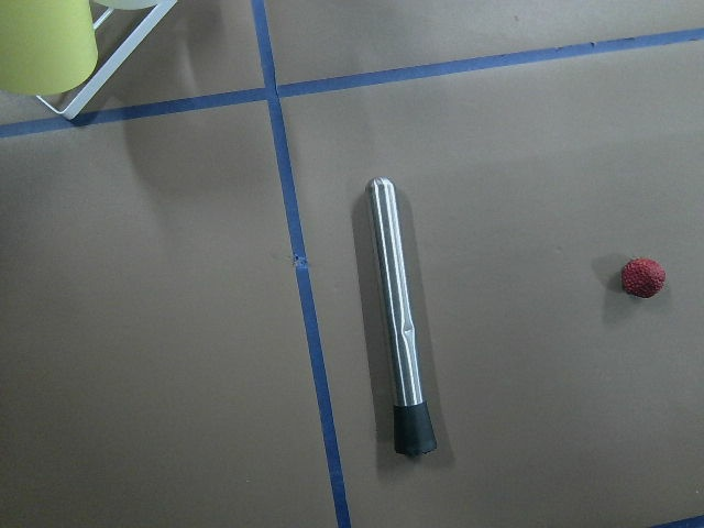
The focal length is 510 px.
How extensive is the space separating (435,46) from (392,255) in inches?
6.84

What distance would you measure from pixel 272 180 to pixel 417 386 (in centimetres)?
19.3

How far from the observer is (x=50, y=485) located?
1.238 feet

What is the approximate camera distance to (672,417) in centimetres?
41.4

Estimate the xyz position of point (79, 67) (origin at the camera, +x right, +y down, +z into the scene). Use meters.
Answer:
(-0.163, -0.119, 0.304)

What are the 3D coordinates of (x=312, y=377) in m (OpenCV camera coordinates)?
(-0.031, 0.086, 0.395)

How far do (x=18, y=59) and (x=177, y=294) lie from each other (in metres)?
0.181

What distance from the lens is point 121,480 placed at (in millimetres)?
381

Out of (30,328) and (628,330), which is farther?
(628,330)

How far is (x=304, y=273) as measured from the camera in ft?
1.302

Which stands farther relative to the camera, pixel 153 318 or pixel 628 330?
pixel 628 330

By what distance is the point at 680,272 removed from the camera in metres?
0.418

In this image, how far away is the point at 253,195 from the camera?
39.6 cm

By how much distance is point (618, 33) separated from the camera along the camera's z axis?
42.2 centimetres

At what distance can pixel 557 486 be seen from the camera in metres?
0.405

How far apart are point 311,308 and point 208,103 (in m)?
0.177

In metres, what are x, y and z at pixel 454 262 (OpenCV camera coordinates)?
(0.081, -0.004, 0.406)

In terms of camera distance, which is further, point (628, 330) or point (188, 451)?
point (628, 330)

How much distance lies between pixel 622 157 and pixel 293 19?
0.945 ft

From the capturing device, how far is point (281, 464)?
0.391 metres

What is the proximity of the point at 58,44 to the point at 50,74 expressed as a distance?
0.020 metres
